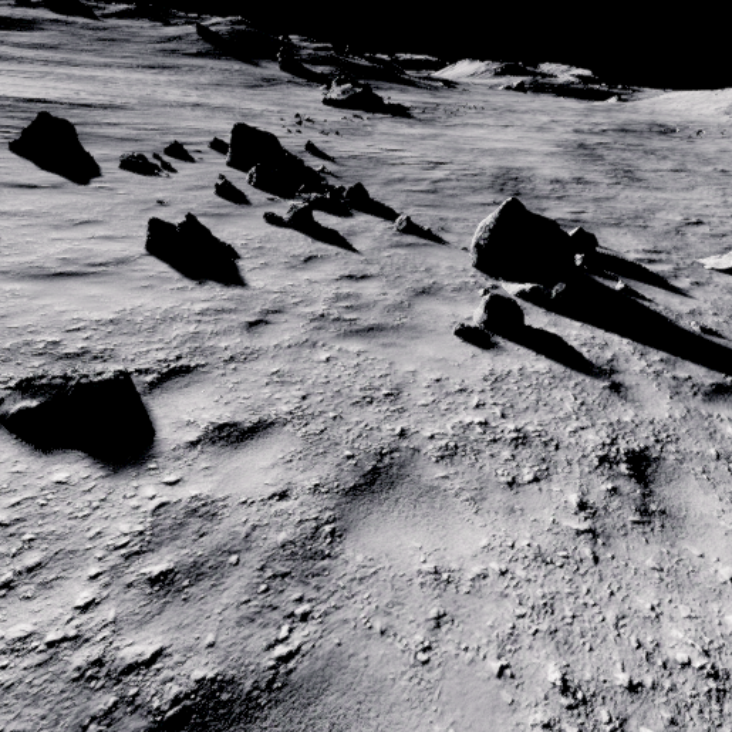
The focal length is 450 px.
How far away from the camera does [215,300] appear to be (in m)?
5.83

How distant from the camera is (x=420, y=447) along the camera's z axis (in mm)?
3675

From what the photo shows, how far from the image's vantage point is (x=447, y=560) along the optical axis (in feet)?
9.02

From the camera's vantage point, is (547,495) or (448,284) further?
(448,284)

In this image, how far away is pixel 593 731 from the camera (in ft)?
6.72

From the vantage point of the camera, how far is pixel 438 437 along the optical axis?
3814 mm

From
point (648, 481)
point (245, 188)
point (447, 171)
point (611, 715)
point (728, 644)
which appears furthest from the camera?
point (447, 171)

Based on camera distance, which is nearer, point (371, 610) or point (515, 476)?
point (371, 610)

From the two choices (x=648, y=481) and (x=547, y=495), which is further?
(x=648, y=481)

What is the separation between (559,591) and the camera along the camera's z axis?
2629 mm

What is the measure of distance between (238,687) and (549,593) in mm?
1669

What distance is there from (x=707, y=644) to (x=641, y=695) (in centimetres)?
58

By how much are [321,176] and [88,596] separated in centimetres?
1423

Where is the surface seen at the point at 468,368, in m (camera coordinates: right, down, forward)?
(1.13, 0.02, 4.91)

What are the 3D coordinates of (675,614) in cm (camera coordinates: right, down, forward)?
(176, 140, 257)

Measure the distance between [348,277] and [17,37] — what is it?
89.7 m

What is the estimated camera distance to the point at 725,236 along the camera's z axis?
12.2 meters

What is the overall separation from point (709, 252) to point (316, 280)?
10326 millimetres

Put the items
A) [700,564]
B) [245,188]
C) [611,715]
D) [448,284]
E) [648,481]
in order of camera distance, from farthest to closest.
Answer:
[245,188], [448,284], [648,481], [700,564], [611,715]

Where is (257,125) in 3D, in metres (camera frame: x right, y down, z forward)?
(-5.65, -12.77, 23.63)

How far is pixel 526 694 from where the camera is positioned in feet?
7.08

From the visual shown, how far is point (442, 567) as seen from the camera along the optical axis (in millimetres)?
2705

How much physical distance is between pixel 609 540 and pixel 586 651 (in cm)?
86
